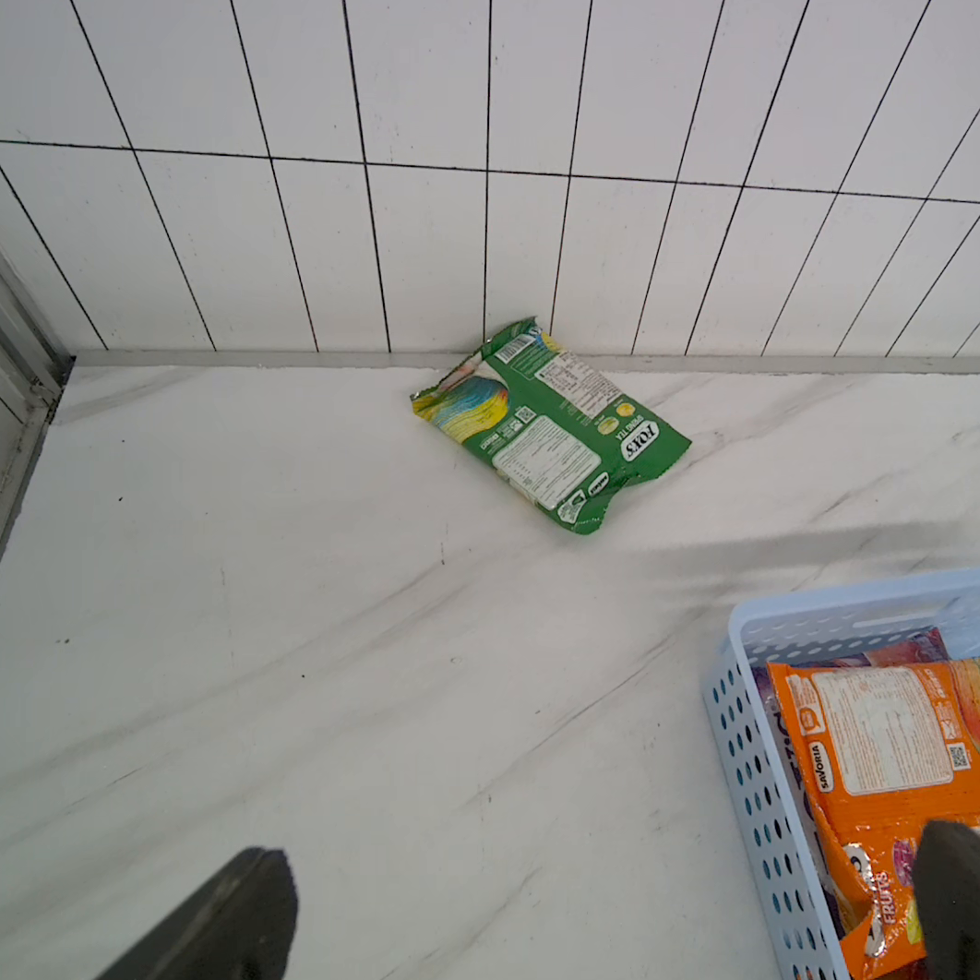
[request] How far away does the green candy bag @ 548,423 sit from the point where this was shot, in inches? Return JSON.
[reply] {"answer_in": 18.2}
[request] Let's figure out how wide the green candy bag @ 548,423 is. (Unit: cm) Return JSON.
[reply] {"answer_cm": 15.9}
